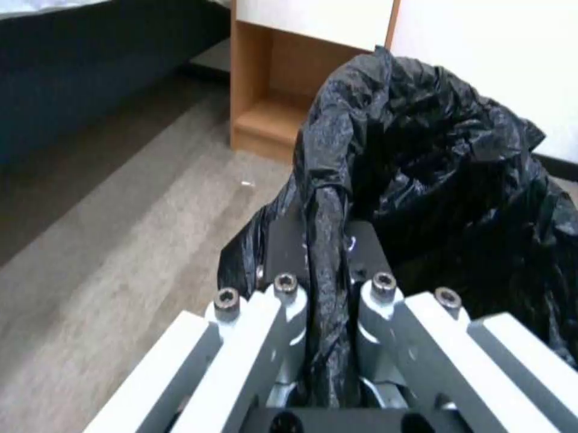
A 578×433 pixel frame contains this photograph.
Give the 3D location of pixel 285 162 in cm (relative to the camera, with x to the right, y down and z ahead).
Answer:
(-1.0, -11.7, 86.9)

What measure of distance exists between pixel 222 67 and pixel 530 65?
1096mm

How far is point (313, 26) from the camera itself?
2.263 feet

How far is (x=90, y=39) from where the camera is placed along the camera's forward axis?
46.8cm

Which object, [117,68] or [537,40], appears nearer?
[117,68]

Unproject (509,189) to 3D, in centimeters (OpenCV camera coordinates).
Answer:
(14.0, -1.2, 18.4)

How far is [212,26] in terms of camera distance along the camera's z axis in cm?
84.0

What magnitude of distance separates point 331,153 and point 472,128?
116 millimetres

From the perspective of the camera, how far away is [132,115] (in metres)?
0.962

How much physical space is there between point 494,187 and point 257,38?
0.839 metres

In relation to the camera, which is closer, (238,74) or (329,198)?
(329,198)

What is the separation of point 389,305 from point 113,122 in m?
1.038

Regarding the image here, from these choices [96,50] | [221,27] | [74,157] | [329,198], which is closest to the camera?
[329,198]

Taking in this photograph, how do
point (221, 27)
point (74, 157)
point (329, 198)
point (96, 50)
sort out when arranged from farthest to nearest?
point (221, 27) > point (74, 157) > point (96, 50) > point (329, 198)

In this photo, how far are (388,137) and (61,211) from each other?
72.7cm

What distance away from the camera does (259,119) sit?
88.5cm

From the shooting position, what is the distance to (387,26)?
649 millimetres

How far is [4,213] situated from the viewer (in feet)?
2.004

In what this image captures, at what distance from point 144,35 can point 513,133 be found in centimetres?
63.3

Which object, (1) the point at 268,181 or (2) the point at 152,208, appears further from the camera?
(1) the point at 268,181

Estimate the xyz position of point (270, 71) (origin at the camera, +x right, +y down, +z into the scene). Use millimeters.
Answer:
(-67, -394, 1067)

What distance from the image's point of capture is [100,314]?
49.0cm

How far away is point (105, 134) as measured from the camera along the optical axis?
0.867 metres
